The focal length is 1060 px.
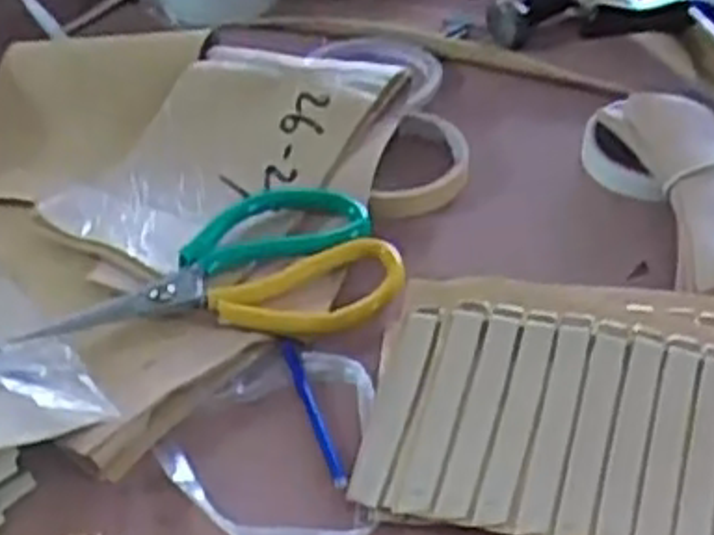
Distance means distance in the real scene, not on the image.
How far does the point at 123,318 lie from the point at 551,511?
0.224 m

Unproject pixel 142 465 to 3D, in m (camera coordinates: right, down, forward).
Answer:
(-0.097, 0.089, 0.469)

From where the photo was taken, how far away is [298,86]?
0.635 meters

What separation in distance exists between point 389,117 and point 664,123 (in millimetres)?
154

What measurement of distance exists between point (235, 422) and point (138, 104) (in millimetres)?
260

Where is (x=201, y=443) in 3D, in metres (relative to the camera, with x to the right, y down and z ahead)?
(-0.071, 0.080, 0.474)

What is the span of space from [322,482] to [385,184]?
19.9cm

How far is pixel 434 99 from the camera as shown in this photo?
0.670 metres

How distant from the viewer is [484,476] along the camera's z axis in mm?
437

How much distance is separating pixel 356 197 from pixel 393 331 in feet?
0.345

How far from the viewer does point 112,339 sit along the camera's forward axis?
1.655 feet

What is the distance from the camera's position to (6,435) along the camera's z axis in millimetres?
439

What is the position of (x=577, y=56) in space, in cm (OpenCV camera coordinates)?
(13.1, -12.4, 66.7)

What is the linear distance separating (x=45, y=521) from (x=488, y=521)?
190mm

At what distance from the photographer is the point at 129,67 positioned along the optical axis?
657mm

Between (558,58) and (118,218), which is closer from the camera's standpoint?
(118,218)

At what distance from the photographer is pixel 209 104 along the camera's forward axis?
64.0 cm

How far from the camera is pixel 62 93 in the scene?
65.5 centimetres

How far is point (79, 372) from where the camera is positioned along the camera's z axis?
47.6 centimetres

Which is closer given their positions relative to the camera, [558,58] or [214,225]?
[214,225]
